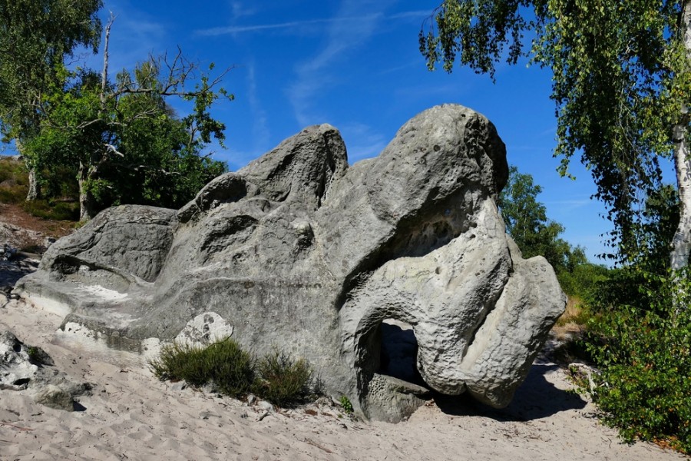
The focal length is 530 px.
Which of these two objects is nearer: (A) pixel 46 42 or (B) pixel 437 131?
(B) pixel 437 131

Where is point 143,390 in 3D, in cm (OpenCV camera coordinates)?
(-239, 189, 624)

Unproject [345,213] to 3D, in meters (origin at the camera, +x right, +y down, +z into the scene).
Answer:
(-0.01, -0.25, 7.54)

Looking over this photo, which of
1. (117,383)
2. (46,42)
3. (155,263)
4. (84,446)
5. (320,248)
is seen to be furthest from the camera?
(46,42)

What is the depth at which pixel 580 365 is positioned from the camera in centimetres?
1014

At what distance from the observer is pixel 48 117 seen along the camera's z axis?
1695 centimetres

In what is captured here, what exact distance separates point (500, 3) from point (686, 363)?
10.1 meters

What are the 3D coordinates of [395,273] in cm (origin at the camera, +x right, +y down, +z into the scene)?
(69, 59, 731)

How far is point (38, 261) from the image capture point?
12.6 meters

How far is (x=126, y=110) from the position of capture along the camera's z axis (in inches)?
690

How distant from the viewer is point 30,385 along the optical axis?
5484mm

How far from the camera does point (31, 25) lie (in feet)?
79.7

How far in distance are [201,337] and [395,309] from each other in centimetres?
273

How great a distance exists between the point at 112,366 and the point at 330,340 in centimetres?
287

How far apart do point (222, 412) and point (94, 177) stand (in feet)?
45.4

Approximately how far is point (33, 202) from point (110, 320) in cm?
1617

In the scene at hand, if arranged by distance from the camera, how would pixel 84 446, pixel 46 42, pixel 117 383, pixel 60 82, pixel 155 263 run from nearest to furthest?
pixel 84 446 → pixel 117 383 → pixel 155 263 → pixel 60 82 → pixel 46 42

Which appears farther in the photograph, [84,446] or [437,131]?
[437,131]

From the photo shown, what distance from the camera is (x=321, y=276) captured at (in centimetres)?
748

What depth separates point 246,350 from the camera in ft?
24.0

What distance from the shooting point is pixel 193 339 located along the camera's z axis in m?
7.42

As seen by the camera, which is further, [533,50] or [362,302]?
[533,50]

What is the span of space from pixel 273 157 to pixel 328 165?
2.98ft
